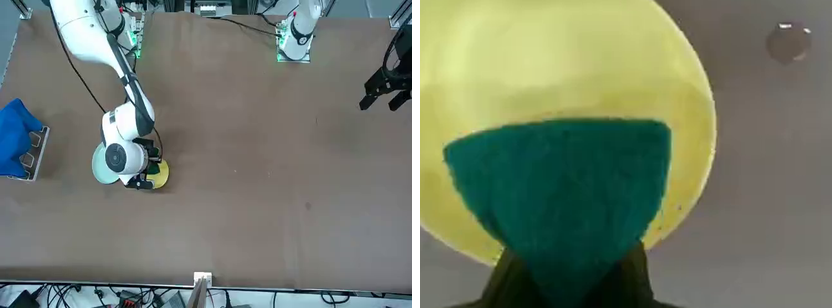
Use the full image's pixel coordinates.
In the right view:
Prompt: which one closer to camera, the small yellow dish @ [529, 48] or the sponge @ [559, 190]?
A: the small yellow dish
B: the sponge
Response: B: the sponge

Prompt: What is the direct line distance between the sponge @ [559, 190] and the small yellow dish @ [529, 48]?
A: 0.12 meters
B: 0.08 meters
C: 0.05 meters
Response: B: 0.08 meters

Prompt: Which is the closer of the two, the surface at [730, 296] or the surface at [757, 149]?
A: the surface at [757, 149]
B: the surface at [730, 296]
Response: A: the surface at [757, 149]

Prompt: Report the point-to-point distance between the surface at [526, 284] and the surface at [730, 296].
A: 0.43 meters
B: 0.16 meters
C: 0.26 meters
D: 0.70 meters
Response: B: 0.16 meters

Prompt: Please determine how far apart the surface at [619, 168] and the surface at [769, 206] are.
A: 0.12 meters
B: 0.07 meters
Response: A: 0.12 meters

